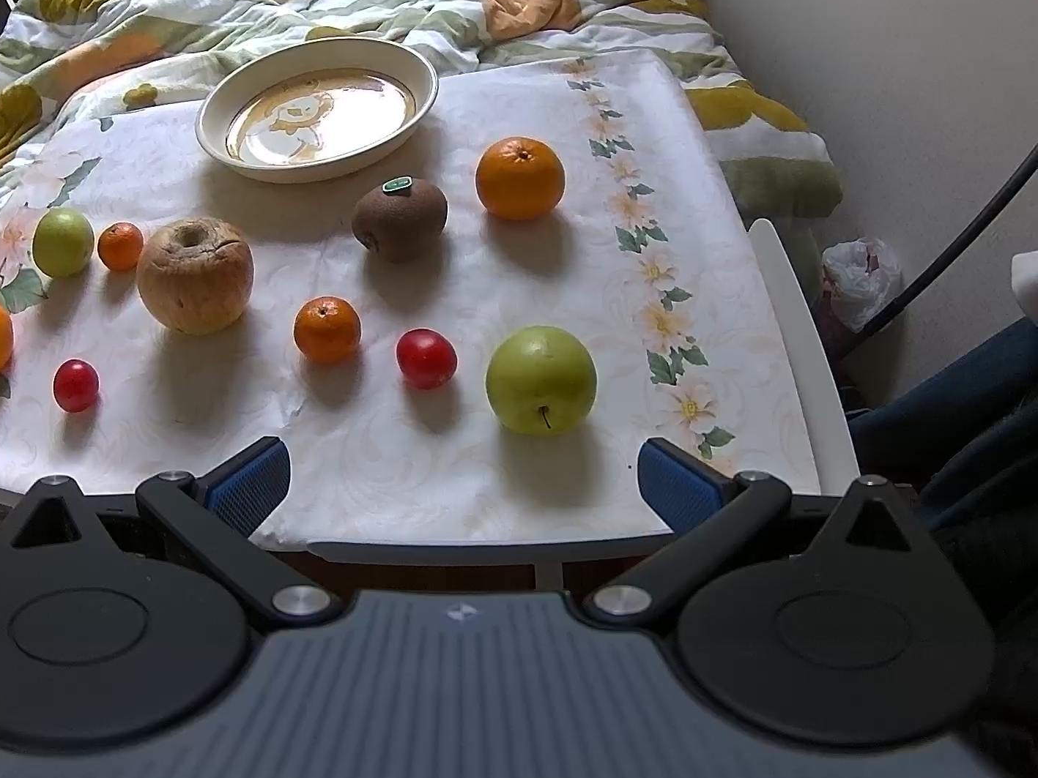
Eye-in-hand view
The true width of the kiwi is 0.051 meters.
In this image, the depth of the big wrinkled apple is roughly 0.263 meters.
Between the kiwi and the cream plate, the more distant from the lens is the cream plate.
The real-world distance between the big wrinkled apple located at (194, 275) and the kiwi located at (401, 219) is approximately 0.121 meters.
